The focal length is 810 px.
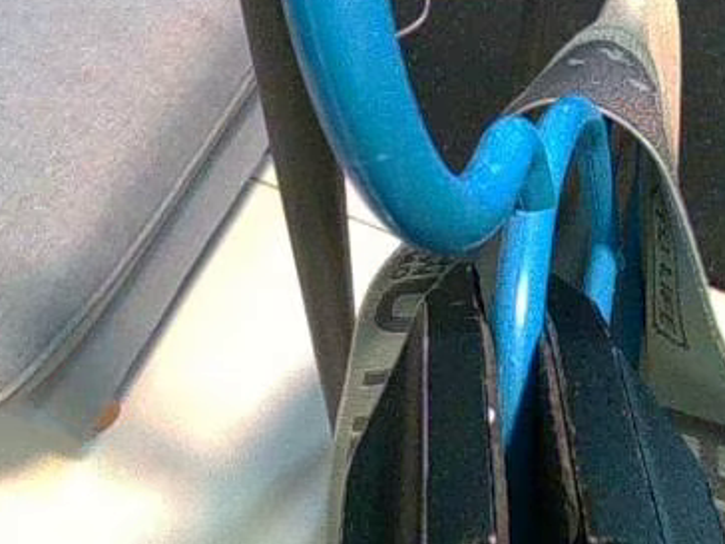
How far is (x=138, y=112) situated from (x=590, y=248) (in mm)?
473

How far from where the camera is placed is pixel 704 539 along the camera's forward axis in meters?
0.068

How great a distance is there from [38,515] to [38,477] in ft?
0.114

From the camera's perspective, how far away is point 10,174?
521 millimetres

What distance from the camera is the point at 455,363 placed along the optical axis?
7.8 centimetres

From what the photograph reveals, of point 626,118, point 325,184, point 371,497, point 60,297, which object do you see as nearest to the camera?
point 371,497

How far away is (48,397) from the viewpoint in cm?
56.8

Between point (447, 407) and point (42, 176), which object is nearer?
point (447, 407)

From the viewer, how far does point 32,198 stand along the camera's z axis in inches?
20.24

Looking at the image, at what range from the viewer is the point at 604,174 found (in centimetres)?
12.3

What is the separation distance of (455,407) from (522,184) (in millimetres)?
24

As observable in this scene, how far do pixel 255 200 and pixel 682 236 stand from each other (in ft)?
2.783

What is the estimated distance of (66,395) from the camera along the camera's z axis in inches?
23.41

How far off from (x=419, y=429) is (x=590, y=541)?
1.7cm

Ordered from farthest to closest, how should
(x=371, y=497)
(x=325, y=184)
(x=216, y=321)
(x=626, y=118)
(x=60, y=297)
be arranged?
1. (x=216, y=321)
2. (x=60, y=297)
3. (x=325, y=184)
4. (x=626, y=118)
5. (x=371, y=497)

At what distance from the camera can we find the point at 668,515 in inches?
2.68

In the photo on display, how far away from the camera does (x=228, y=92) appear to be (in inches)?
23.61

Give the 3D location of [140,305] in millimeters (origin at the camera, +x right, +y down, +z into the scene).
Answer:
(-168, 23, 637)

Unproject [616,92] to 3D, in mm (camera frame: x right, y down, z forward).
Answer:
(42, -30, 127)

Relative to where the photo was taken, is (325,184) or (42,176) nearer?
(325,184)

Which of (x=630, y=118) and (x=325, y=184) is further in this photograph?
(x=325, y=184)

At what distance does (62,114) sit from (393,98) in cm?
53.1

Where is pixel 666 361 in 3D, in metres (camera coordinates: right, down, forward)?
(0.051, 0.015, 0.133)
